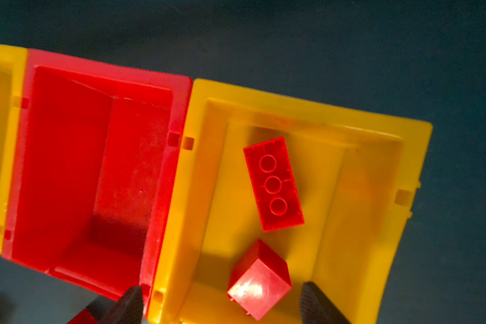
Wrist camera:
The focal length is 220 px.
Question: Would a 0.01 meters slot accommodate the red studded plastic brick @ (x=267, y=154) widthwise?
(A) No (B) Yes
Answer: A

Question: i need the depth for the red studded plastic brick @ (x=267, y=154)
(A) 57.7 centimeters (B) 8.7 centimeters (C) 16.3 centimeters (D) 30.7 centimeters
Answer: C

